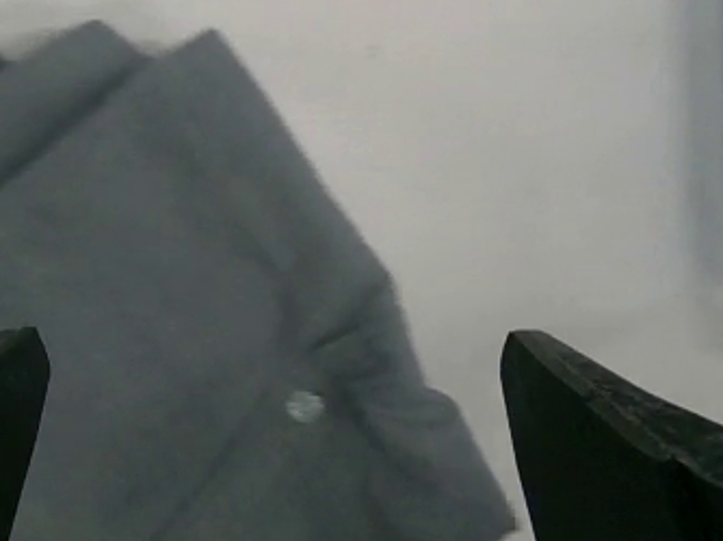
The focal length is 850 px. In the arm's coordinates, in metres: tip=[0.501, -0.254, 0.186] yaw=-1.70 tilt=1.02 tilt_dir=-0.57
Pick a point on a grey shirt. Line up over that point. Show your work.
Grey shirt: pixel (104, 284)
Spot straight below the gripper: (26, 301)
Error right in the image: about 0.027 m
Error up in the image: about 0.004 m
Image right, in the arm's axes = (cos(yaw), sin(yaw)) = (cos(-1.70), sin(-1.70)) = (-0.129, -0.992)
Image up, in the arm's axes = (-sin(yaw), cos(yaw)) = (0.992, -0.129)
Move = error right * image right + error up * image up = 0.027 * (-0.129, -0.992) + 0.004 * (0.992, -0.129) = (0.000, -0.027) m
New position = tip + move = (0.501, -0.254) + (0.000, -0.027) = (0.501, -0.281) m
Length of the move = sqrt(0.000^2 + (-0.027)^2) = 0.027 m
Lined up before moving (within 0.02 m)? 0.027 >= 0.02, so no
